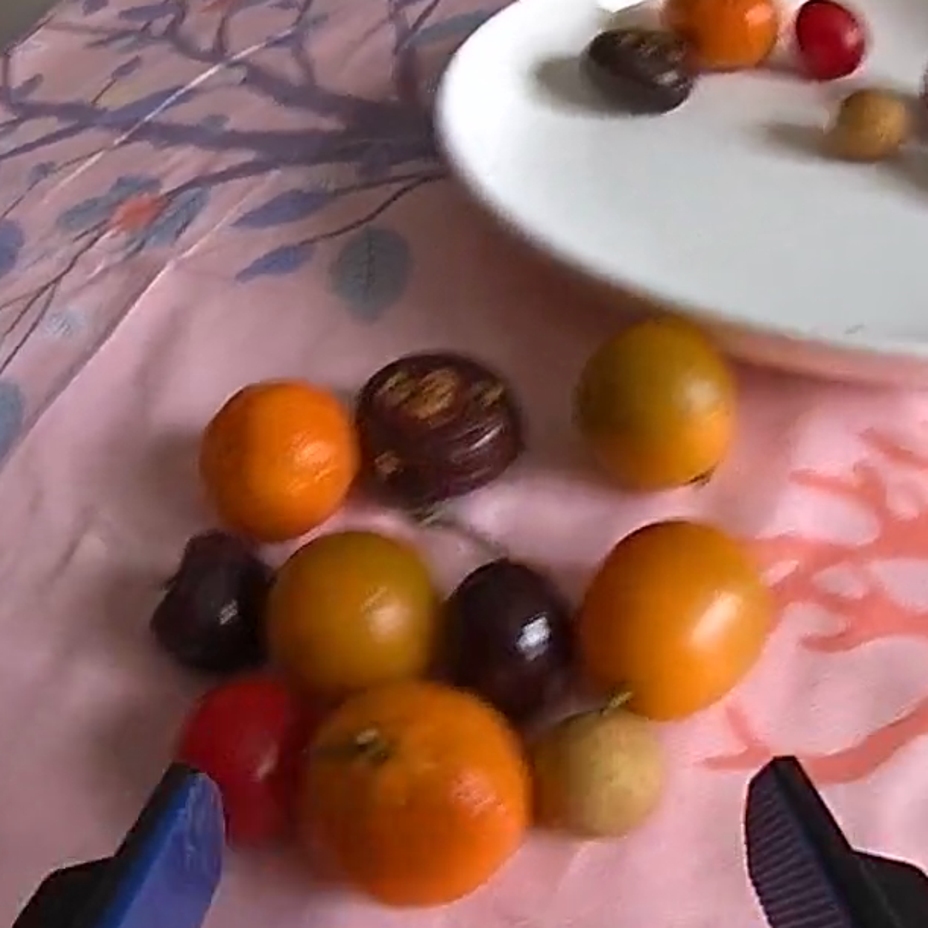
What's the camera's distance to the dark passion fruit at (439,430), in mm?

214 mm

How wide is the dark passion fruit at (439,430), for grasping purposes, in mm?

39 mm

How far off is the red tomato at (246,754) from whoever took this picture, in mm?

166 mm

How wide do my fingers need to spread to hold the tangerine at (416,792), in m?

0.041 m

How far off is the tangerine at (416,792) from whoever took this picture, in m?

0.148 m

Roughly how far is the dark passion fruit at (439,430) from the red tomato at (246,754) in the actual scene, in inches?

3.4 in

